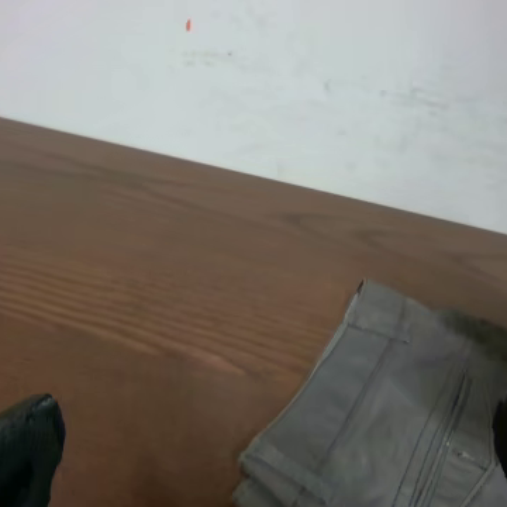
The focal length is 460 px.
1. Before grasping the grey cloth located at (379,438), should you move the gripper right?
Yes.
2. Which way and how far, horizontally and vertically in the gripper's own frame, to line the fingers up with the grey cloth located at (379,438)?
Right by 2.5 in / down by 6.5 in.
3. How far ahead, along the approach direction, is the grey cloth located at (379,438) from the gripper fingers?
Approx. 5.6 in.
